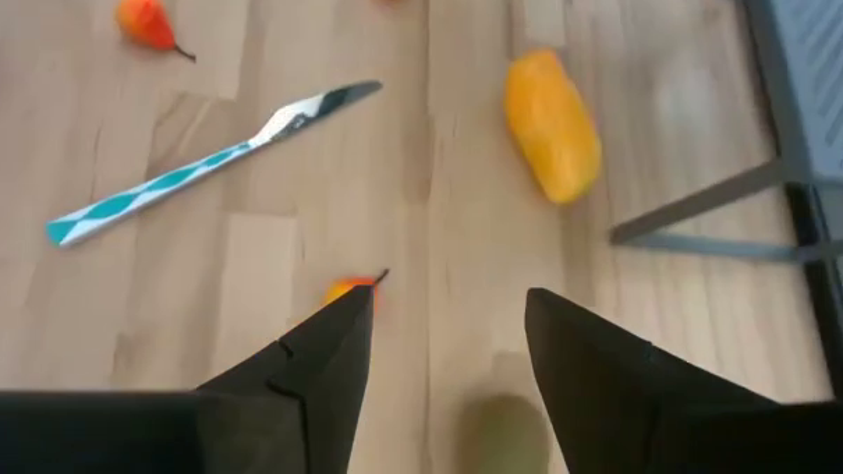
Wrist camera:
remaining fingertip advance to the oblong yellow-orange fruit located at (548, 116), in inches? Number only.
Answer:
9.5
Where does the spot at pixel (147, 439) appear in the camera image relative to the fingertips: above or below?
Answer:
below
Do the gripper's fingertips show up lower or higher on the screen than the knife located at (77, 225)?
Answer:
lower
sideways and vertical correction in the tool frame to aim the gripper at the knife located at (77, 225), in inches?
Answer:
left: 7.9, then down: 1.3
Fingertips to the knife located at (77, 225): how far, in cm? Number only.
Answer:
24.7
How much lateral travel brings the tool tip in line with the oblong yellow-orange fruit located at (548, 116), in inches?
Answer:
right: 3.4
